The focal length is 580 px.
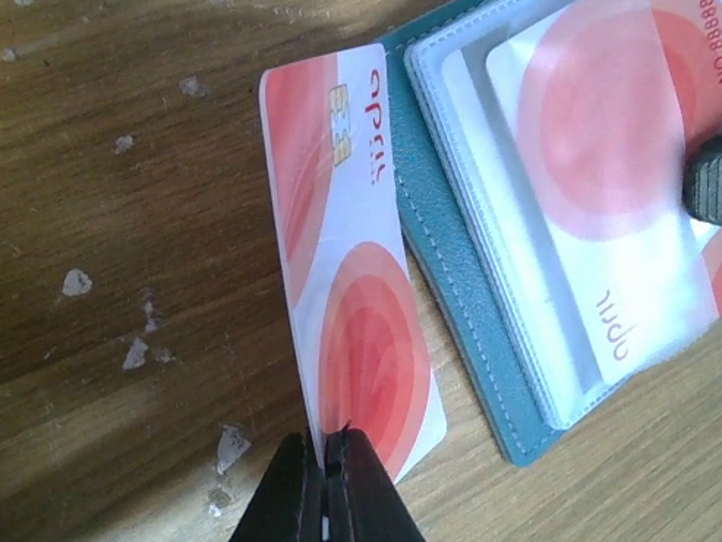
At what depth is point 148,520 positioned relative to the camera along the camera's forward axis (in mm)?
103

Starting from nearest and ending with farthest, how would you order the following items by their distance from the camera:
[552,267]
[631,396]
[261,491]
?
1. [261,491]
2. [552,267]
3. [631,396]

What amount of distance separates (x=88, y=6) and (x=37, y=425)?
0.07 metres

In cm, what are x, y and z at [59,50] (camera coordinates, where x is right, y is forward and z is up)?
(-4.8, 8.7, 3.5)

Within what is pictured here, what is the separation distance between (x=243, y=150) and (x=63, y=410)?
55mm

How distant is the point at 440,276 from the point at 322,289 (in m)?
0.04

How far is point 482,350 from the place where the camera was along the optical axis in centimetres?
12.7

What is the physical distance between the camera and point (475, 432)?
13.7 centimetres

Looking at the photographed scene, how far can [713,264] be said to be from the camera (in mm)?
147

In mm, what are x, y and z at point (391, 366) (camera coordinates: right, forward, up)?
(6, 115, -19)

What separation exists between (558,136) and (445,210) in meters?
0.03

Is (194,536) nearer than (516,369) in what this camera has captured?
Yes

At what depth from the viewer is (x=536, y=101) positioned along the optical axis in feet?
0.38

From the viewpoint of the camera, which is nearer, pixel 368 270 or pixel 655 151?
pixel 368 270

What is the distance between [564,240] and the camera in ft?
0.41

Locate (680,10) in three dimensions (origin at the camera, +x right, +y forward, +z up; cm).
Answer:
(7.0, 12.9, 5.7)

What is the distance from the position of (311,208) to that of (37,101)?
47mm

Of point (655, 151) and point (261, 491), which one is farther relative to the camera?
point (655, 151)

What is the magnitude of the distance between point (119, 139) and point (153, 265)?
22 mm

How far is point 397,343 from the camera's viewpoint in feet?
0.38

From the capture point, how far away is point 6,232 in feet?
0.28

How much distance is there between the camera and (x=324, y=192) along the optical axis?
91mm

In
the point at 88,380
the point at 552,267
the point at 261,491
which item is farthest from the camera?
the point at 552,267
